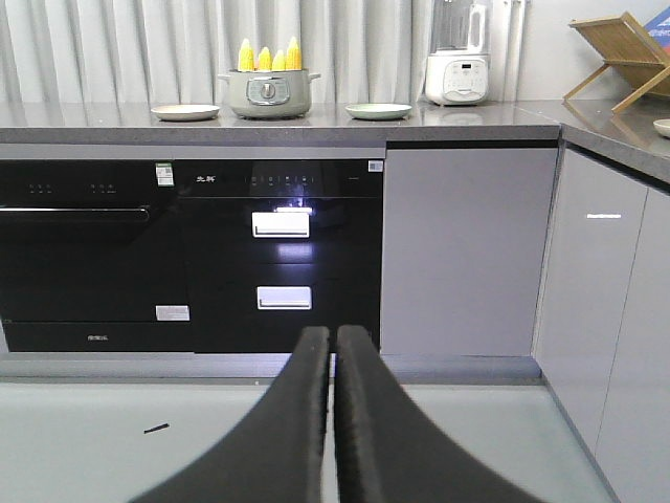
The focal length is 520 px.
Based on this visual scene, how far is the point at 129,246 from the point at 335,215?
1.985 ft

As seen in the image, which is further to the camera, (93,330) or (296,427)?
(93,330)

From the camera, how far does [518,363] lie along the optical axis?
1.658 metres

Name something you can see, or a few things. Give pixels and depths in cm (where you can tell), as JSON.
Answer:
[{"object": "shallow pale round plate", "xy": [185, 111], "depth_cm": 158.7}, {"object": "pale green round cooking pot", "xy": [269, 96], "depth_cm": 145.4}, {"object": "grey stone countertop", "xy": [471, 119]}]

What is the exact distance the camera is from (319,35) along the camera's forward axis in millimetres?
1910

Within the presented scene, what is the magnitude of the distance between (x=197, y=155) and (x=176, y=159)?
0.196 feet

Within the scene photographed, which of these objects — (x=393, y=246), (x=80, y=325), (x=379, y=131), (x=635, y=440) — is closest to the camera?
(x=635, y=440)

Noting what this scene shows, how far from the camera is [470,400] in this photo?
157.6 centimetres

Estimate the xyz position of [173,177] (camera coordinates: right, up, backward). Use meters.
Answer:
(-0.452, 0.164, -1.453)

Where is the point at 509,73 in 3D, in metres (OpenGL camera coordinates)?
(0.626, 0.587, -1.889)

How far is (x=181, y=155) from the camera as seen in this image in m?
1.430

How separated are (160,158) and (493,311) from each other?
42.08 inches

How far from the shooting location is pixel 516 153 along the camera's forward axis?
1411 millimetres

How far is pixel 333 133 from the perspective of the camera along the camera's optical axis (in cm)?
139.4

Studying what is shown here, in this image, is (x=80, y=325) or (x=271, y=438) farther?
(x=80, y=325)

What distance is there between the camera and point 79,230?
149.6 cm

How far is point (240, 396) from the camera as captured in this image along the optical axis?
5.420ft

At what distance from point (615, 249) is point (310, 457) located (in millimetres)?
1260
